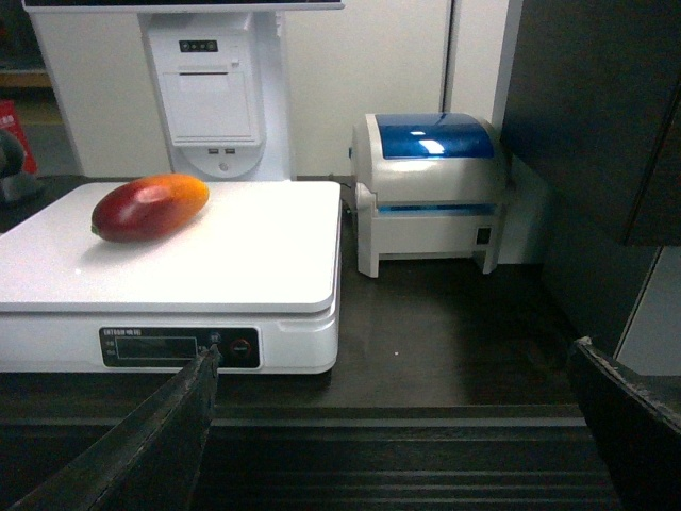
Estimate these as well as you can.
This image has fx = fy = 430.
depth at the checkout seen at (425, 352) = 419mm
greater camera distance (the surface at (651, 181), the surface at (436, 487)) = The surface at (436, 487)
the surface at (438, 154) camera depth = 473mm
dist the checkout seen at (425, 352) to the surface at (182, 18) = 492mm
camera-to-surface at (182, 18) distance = 523mm
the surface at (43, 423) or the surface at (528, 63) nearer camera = The surface at (43, 423)
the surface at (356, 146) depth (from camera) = 525mm
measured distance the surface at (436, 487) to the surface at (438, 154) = 338mm
